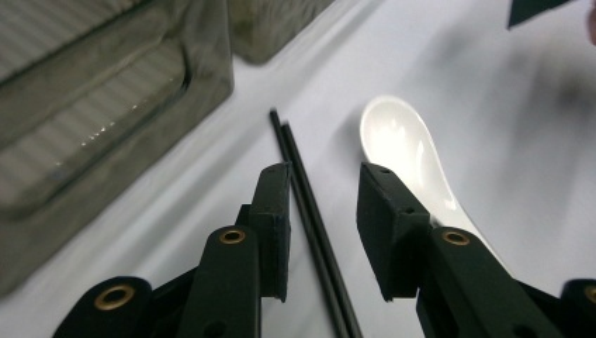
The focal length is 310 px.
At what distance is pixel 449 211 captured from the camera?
0.495 ft

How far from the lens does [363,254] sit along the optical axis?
14.8 centimetres

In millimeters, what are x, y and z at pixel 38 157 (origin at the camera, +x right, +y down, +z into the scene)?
(-83, -4, 96)

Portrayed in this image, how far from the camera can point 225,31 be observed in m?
0.141

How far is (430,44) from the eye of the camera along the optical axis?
0.746ft

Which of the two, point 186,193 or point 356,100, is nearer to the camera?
point 186,193

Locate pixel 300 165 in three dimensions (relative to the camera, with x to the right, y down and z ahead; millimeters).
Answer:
(1, -2, 164)

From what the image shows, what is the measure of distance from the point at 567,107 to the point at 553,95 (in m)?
0.013

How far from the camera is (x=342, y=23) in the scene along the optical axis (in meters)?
0.227

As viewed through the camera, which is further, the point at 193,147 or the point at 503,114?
the point at 503,114

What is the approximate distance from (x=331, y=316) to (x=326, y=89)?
13.0cm

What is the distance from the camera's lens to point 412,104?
0.198 m

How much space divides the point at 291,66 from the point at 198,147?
0.082 metres

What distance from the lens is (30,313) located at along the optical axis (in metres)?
0.120

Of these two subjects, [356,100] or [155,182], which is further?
[356,100]

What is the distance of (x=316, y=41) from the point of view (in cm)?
21.4

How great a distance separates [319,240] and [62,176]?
4.23 inches
